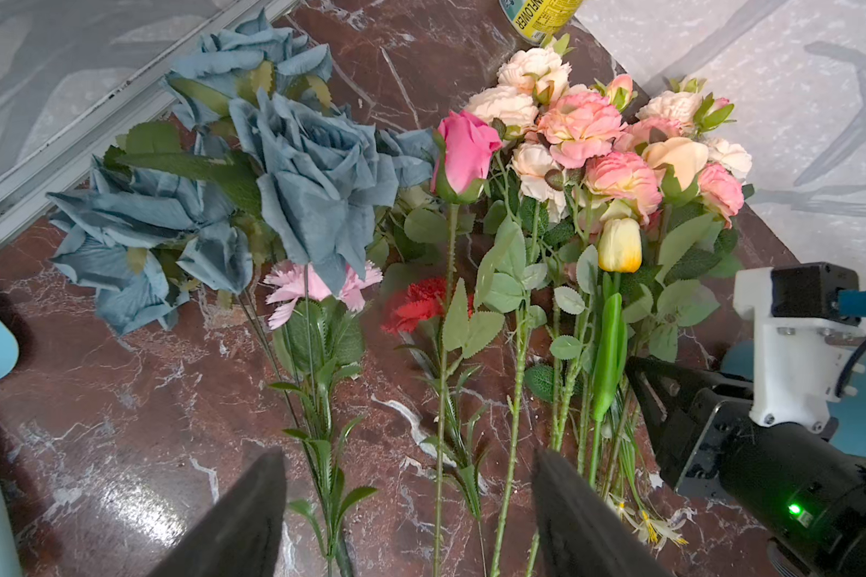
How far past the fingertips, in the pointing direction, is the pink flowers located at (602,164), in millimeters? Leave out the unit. 254
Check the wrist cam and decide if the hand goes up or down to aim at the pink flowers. up
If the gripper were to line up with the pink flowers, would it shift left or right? right
